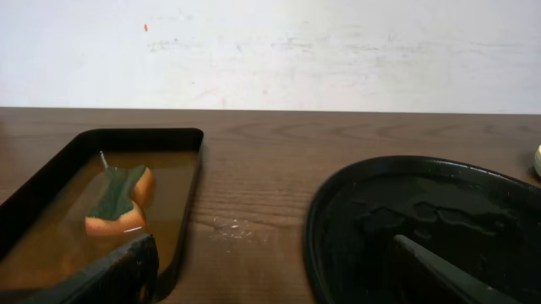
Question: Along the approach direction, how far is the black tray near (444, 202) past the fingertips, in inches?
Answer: 9.0 in

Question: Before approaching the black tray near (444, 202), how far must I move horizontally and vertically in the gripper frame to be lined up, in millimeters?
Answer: right 230 mm, down 148 mm

